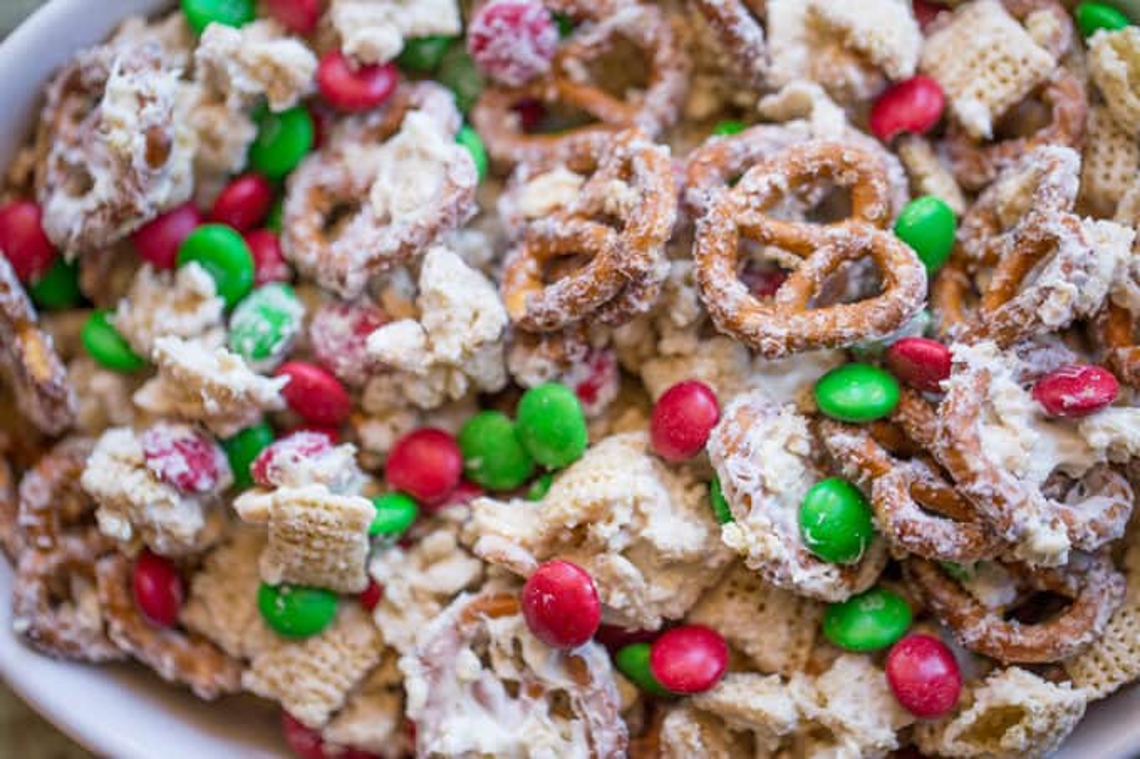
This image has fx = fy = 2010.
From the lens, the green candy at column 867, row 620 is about twelve inches away.
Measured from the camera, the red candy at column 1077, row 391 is twelve inches away.
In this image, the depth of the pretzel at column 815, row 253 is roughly twelve inches.
